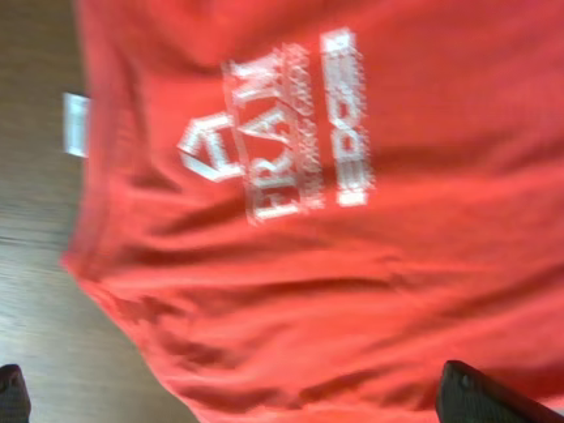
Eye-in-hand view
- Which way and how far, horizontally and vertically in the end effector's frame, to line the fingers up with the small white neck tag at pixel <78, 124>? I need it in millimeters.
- 90 mm to the left, 23 mm up
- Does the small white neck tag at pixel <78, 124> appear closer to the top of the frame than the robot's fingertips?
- yes
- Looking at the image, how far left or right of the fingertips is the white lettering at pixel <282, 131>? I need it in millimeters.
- 26 mm to the right
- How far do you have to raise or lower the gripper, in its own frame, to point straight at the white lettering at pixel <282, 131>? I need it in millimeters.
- 20 mm up
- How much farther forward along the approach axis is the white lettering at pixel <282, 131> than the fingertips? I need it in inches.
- 6.6 in
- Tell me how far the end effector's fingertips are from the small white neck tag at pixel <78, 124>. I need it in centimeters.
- 19.7 cm
